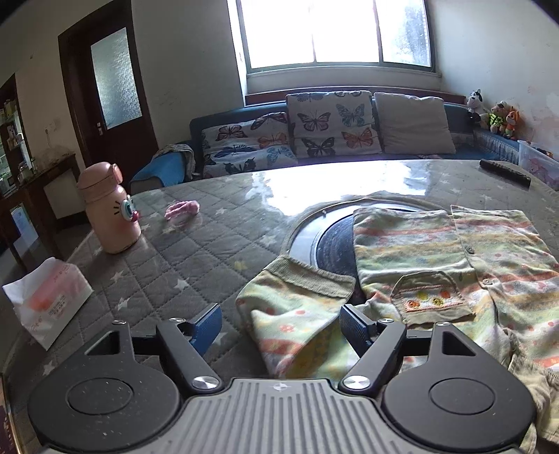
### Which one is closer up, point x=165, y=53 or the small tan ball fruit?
I can't find the small tan ball fruit in this picture.

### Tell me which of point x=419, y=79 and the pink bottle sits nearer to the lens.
The pink bottle.

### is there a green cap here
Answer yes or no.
No.

